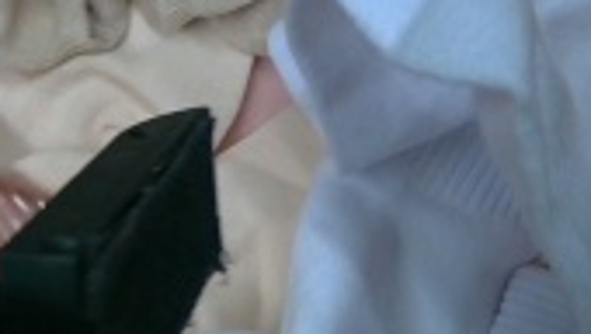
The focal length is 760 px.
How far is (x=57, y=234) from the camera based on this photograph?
0.070m

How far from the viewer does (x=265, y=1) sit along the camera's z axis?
22.3 centimetres

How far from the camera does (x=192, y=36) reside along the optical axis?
0.234 metres

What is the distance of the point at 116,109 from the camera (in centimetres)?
23.5

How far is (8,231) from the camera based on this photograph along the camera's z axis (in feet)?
0.780

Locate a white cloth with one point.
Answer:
(495,196)

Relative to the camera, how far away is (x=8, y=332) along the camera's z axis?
7.0cm

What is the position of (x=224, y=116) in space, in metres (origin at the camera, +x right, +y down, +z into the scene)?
(-0.020, -0.015, 0.227)

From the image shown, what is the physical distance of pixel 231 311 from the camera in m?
0.209

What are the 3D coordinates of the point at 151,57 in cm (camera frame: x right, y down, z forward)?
(-4.2, -3.3, 23.6)

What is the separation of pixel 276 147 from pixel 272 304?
0.044 m

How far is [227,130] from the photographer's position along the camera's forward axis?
227 mm
